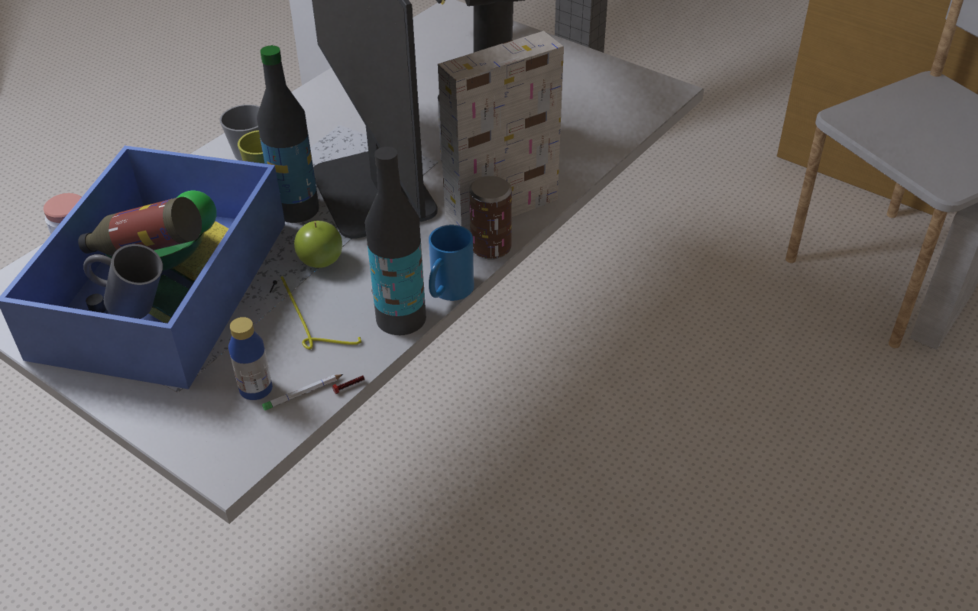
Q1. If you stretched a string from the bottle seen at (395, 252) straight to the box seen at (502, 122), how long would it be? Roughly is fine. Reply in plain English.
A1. The direct distance between the bottle seen at (395, 252) and the box seen at (502, 122) works out to 0.3 m.

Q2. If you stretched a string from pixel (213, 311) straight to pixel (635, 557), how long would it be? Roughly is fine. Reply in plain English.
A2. The direct distance between pixel (213, 311) and pixel (635, 557) works out to 1.1 m.

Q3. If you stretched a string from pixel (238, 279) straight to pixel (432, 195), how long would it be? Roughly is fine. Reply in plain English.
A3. The direct distance between pixel (238, 279) and pixel (432, 195) works out to 0.4 m.

